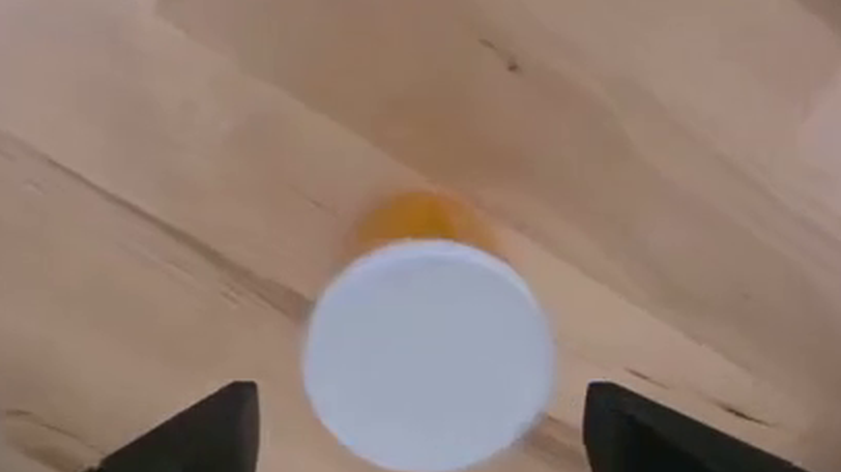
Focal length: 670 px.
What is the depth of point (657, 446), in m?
0.08
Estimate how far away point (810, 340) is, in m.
0.18
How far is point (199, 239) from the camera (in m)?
0.18
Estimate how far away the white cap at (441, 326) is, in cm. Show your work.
Real size ≈ 4.5 cm
Endpoints: (314, 413), (518, 275)
Size in the image = √((518 - 314)² + (413 - 275)²) = 246 px
Distance = focal length · real size / size in the image = 670 · 4.5 / 246 = 12.3 cm
